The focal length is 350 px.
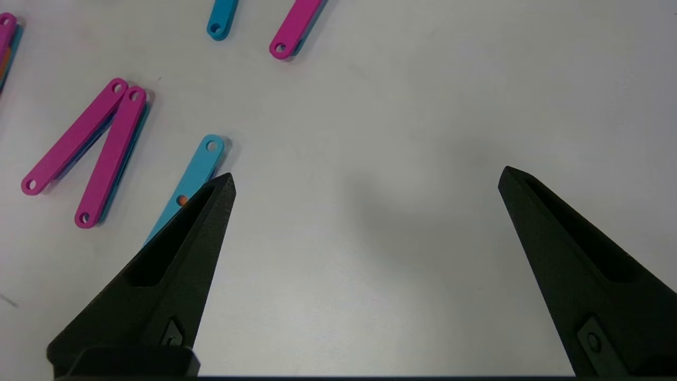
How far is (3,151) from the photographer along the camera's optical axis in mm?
320

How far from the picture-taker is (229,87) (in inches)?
11.83

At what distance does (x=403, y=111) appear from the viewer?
10.90 inches

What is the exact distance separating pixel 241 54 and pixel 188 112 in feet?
0.229

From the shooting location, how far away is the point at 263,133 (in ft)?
0.947

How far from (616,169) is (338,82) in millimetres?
220

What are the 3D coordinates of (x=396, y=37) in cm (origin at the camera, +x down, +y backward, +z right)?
(-13.3, -28.9, 4.6)

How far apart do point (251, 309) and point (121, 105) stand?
208 millimetres

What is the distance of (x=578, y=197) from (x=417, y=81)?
0.149 metres

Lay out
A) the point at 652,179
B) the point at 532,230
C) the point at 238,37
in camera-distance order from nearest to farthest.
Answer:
1. the point at 532,230
2. the point at 652,179
3. the point at 238,37

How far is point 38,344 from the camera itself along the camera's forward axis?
28.3cm

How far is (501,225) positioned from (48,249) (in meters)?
0.375

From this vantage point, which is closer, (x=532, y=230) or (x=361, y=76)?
(x=532, y=230)

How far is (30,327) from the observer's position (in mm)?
287

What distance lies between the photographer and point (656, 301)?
7.0 cm

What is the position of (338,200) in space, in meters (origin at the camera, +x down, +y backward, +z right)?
(0.004, -0.270, -0.002)

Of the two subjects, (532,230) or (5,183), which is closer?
(532,230)

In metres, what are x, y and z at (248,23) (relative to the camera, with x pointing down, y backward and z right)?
(-0.156, -0.310, -0.084)

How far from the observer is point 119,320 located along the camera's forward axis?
6.8cm

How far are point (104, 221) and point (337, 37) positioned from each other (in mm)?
255

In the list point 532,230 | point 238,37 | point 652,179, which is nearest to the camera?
point 532,230

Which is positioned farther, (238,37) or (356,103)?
(238,37)

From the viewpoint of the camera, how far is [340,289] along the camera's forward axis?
0.258 metres
